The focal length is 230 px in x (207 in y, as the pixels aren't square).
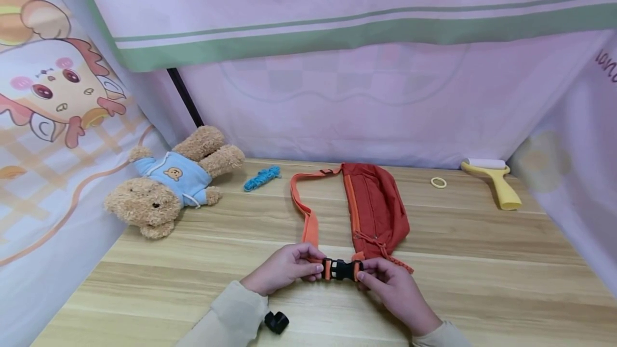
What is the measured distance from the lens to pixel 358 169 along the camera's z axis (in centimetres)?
66.6

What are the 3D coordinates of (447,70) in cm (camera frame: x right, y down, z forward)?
(31.4, -26.6, 54.2)

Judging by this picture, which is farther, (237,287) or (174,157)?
(174,157)

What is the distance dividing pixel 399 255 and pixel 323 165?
34.4cm

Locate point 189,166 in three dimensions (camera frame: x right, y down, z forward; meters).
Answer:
(-0.306, -0.019, 0.574)

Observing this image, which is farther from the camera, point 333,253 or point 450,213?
point 450,213

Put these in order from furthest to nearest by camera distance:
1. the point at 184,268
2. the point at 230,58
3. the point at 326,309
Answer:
1. the point at 230,58
2. the point at 184,268
3. the point at 326,309

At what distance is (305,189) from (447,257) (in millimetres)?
375

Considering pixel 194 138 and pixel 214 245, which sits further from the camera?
pixel 194 138

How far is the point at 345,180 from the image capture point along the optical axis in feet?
2.121

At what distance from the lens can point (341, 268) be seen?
42.3cm

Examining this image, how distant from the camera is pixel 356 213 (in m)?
0.559

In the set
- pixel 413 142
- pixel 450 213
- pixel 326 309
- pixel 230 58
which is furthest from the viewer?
pixel 413 142

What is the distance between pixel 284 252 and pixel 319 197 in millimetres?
233

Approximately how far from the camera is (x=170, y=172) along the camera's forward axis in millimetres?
546

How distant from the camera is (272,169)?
26.07 inches

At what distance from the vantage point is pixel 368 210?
22.05 inches

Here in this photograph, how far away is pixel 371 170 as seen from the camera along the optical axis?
65.4 centimetres

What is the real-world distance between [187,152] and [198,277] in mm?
331

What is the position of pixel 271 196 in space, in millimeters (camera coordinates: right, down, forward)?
(-112, 70, 618)

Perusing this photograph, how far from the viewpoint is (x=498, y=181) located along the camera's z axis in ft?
2.015

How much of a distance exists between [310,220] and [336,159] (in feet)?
1.005

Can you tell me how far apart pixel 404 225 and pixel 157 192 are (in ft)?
1.739
